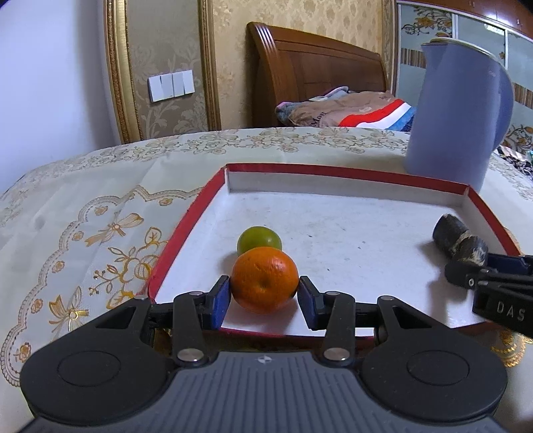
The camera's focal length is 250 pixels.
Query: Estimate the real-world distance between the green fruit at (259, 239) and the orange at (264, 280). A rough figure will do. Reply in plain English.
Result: The actual distance between the green fruit at (259, 239) and the orange at (264, 280) is close to 4 centimetres.
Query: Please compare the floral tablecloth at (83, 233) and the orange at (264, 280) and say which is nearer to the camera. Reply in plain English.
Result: The floral tablecloth at (83, 233) and the orange at (264, 280) differ in depth, and the closer of them is the orange.
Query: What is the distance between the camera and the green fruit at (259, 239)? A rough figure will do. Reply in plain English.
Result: The distance from the camera to the green fruit at (259, 239) is 17 centimetres.
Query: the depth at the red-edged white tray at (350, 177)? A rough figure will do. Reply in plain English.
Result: In this image, the depth of the red-edged white tray at (350, 177) is roughly 27 centimetres.
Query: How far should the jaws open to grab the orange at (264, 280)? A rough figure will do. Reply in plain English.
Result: The orange at (264, 280) measures 4 centimetres across.
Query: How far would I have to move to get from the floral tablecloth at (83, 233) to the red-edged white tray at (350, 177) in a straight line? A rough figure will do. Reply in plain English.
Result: Going straight from the floral tablecloth at (83, 233) to the red-edged white tray at (350, 177) covers 32 centimetres.
